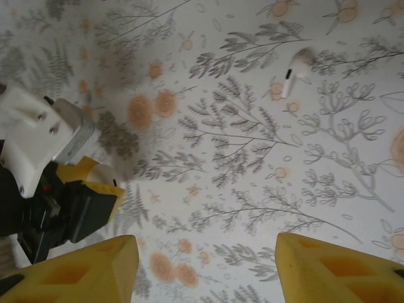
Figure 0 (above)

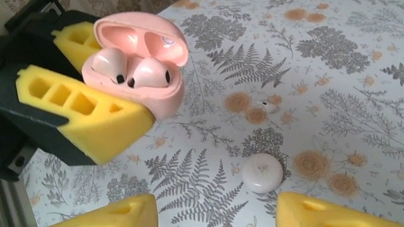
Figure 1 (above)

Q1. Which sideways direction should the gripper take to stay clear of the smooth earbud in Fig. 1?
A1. right

